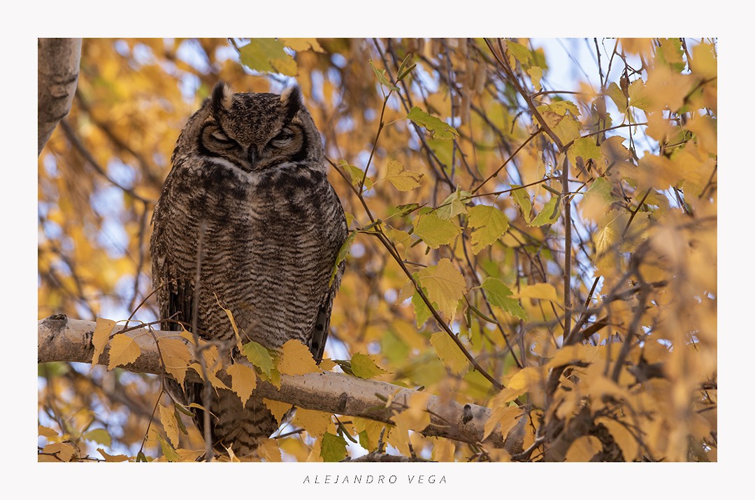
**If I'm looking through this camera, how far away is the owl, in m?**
1.44 m

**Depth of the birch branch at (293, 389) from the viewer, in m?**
1.38 m

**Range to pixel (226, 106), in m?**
1.48 m

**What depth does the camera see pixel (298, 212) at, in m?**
1.44 m

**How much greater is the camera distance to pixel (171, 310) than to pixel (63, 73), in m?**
0.33 m

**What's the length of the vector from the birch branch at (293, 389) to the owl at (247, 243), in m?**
0.20 m

